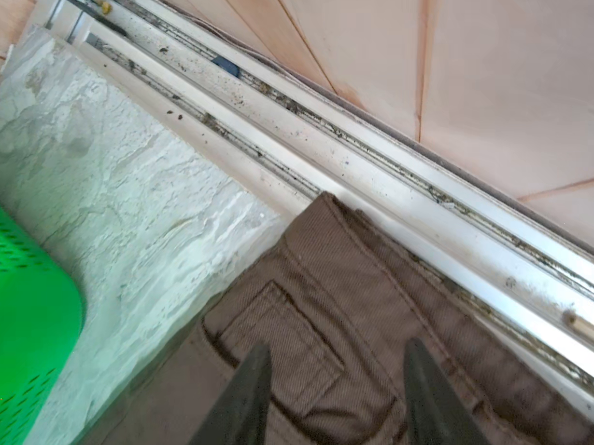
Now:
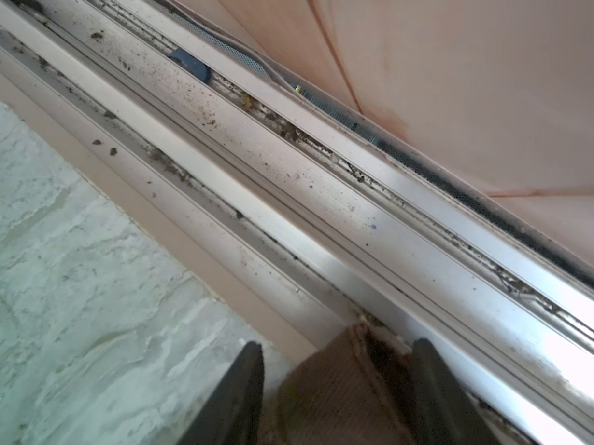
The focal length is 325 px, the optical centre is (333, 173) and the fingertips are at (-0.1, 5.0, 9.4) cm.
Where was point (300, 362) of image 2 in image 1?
[296, 216]
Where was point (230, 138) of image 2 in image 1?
[253, 111]
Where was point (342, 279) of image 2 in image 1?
[327, 188]
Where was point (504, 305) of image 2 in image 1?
[435, 209]
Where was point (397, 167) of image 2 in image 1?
[361, 123]
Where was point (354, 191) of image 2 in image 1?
[334, 141]
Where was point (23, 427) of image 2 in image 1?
[123, 286]
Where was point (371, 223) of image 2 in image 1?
[345, 161]
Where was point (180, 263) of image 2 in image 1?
[225, 173]
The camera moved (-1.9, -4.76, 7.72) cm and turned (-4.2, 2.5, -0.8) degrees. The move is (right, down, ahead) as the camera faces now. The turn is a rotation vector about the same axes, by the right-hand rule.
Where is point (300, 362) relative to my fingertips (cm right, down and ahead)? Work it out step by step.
Same point in image 1: (296, 216)
Lens distortion: small
Corrected for the turn = (296, 216) rotated by (4.2, -2.5, 0.8) degrees = (281, 192)
Parallax in y = 192 - 362 = -170 px
Pixels from centre = 192 - 173 = 19 px
Depth = (focal length × move down - pixels from centre × move ahead) / parallax = (325 × (-4.76) - 19 × 7.72) / (-170) = (-1547 - 146.68) / (-170) = -1693.68 / (-170) = 10.0 cm
Right of the camera ≈ -1.0 cm
Down from the camera ≈ 5.5 cm
From the fingertips = (right, down, depth) - fingertips = (-1.0, 5.5, 10.0) - (-0.1, 5.0, 9.4) = (-0.9, 0.5, 0.6) cm
Between the fingers? yes
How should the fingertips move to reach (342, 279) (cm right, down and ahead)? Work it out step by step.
Same point in image 1: (327, 188)
Lens distortion: small
Corrected for the turn = (327, 188) rotated by (4.2, -2.5, 0.8) degrees = (313, 164)
Parallax in y = 164 - 279 = -115 px
Pixels from centre = 164 - 173 = -9 px
Depth = (focal length × move down - pixels from centre × move ahead) / parallax = (325 × (-4.76) - (-9) × 7.72) / (-115) = (-1547 - (-69.48)) / (-115) = -1477.52 / (-115) = 12.8 cm
Right of the camera ≈ 0.4 cm
Down from the camera ≈ 4.0 cm
From the fingertips = (right, down, depth) - fingertips = (0.4, 4.0, 12.8) - (-0.1, 5.0, 9.4) = (0.5, -1.0, 3.4) cm
Between the fingers? no
